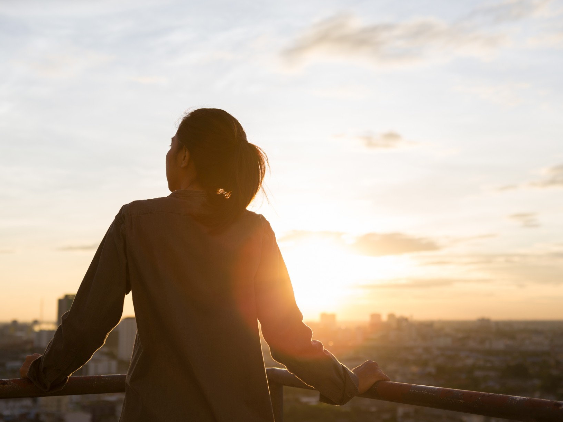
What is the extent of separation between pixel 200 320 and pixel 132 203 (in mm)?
384

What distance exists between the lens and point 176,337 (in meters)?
1.36

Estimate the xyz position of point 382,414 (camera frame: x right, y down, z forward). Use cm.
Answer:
(124, 251, 622)

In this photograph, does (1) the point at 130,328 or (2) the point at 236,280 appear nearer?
(2) the point at 236,280

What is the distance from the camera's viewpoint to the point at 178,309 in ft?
4.47

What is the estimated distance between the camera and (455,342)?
5775 cm

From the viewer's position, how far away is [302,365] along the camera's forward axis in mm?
1569

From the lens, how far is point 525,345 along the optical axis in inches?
2137

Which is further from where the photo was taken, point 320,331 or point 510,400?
point 320,331

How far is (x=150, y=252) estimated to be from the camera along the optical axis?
55.1 inches

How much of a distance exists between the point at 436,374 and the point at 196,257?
31329 mm

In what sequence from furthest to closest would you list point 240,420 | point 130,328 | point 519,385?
point 519,385
point 130,328
point 240,420

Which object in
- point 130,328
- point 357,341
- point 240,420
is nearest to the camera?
point 240,420

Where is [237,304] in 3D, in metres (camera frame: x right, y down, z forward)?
(-0.12, 0.26, 1.41)

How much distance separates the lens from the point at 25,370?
68.7 inches

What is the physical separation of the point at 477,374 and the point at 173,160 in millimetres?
32868

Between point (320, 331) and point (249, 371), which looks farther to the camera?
point (320, 331)

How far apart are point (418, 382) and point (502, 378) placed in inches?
376

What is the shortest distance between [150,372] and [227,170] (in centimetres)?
61

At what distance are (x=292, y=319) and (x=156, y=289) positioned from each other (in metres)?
0.41

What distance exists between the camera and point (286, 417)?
8981mm

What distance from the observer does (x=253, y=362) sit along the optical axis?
140 cm

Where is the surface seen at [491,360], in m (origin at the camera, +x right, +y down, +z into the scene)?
(16.92, 12.07, 40.48)
